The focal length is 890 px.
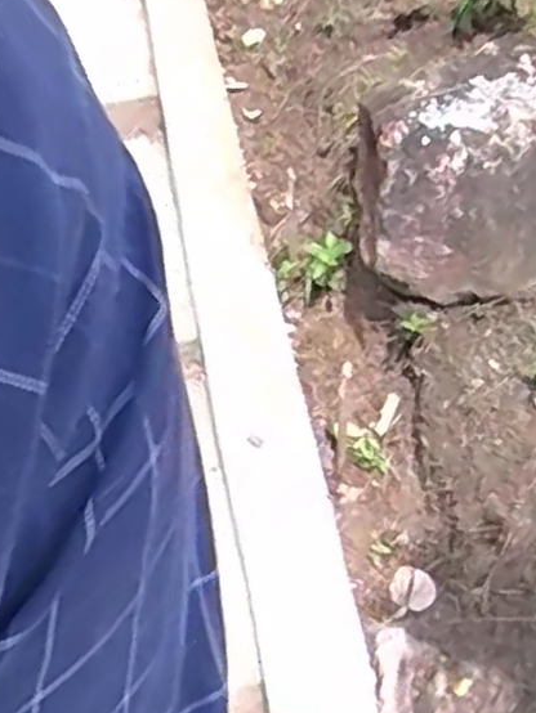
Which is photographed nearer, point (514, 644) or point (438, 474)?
point (514, 644)

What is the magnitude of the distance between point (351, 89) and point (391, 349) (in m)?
0.577

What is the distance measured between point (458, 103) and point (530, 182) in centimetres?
15.3

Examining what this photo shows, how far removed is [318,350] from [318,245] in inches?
7.74

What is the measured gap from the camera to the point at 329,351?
5.178ft

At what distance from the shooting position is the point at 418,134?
4.132 feet

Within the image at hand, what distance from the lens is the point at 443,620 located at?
123.3 cm

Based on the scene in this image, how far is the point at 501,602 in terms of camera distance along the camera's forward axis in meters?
1.188

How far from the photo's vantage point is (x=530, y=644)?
3.763 feet

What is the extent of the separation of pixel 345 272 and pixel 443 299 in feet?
0.832

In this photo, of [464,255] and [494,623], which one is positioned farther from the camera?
[464,255]

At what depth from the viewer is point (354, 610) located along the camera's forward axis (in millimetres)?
1235

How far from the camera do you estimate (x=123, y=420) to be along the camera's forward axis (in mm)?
158

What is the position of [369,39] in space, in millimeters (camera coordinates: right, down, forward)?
(210, -660, 1828)

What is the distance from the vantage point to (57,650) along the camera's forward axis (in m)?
0.168

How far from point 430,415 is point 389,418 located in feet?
0.313

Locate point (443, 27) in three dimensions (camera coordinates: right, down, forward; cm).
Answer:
(35.0, -65.6, 174.7)

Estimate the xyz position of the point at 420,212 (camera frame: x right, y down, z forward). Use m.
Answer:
(0.221, -0.208, 1.278)

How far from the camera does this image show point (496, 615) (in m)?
1.192

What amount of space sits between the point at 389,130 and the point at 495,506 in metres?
0.554

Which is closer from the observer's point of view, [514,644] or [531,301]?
[514,644]
